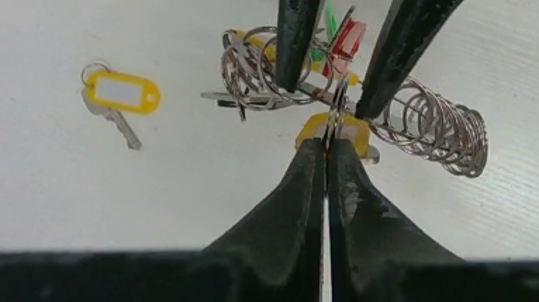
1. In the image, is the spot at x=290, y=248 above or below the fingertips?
below
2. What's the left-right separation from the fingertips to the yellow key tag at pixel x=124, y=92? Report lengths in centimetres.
left: 13.0 cm
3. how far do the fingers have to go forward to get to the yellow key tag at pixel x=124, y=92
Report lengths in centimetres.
13.4 cm
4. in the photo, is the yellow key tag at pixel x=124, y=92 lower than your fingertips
no
